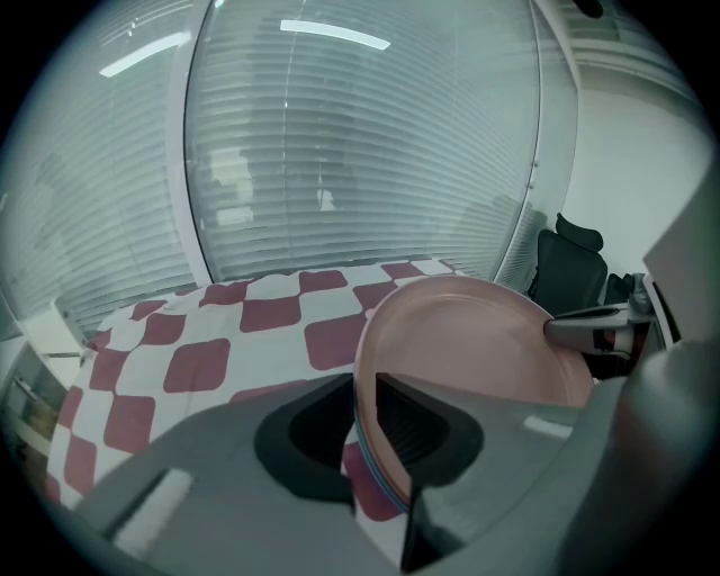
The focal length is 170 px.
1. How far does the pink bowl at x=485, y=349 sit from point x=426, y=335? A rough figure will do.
around 72 mm
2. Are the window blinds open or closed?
Mostly closed
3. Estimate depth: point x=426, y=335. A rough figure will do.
around 156 mm
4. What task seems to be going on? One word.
Grasping
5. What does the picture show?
A gripper is at the rim of a round pink pan-like dish over a table with a red and white checkered cloth, with glass panels and blinds behind it and a black office chair to the right.
